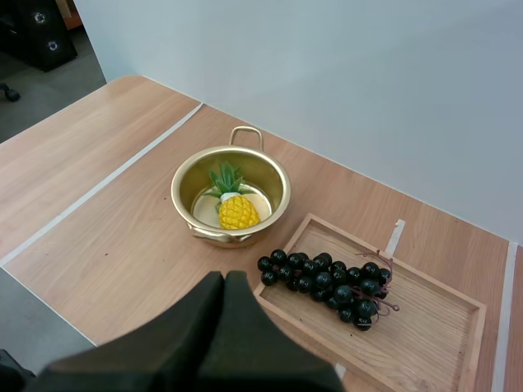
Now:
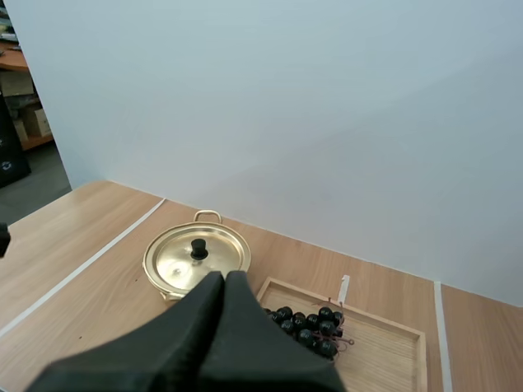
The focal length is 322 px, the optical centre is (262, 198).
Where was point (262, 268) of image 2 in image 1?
[303, 201]
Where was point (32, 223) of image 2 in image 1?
[62, 121]
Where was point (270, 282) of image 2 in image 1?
[311, 220]
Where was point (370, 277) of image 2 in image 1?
[430, 226]
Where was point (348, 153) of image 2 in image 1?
[442, 69]
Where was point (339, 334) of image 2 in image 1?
[383, 296]
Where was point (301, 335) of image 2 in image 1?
[339, 292]
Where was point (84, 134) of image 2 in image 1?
[112, 17]
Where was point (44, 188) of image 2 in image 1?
[91, 73]
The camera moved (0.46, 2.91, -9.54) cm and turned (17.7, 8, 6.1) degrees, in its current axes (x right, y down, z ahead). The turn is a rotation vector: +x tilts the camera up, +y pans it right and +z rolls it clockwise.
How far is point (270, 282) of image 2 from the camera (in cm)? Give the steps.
Match in image 1: (311, 220)
Lens distortion: small
With the camera's turn undone = (311, 220) rotated by (-17.7, -8, -6.1) degrees = (275, 321)
Parallax in y = 321 - 282 = 39 px
Pixels from centre = 321 - 198 = 123 px
Depth = (focal length * move down - pixels from centre * move ahead) / parallax = (322 * 2.91 - 123 * (-9.54)) / 39 = (937.02 - (-1173.42)) / 39 = 2110.44 / 39 = 54.1 cm
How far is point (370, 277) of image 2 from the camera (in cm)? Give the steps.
Match in image 1: (430, 226)
Lens distortion: small
With the camera's turn undone = (430, 226) rotated by (-17.7, -8, -6.1) degrees = (393, 311)
Parallax in y = 311 - 277 = 34 px
Pixels from centre = 311 - 198 = 113 px
Depth = (focal length * move down - pixels from centre * move ahead) / parallax = (322 * 2.91 - 113 * (-9.54)) / 34 = (937.02 - (-1078.02)) / 34 = 2015.04 / 34 = 59.3 cm
